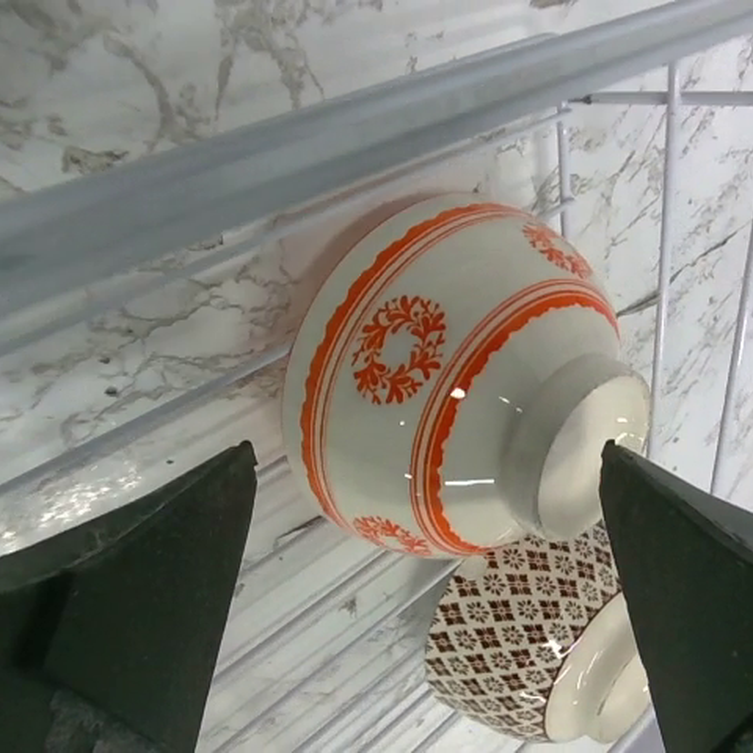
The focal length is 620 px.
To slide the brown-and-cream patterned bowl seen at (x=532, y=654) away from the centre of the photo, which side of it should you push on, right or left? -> left
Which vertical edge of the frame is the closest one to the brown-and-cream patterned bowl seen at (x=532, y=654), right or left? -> right
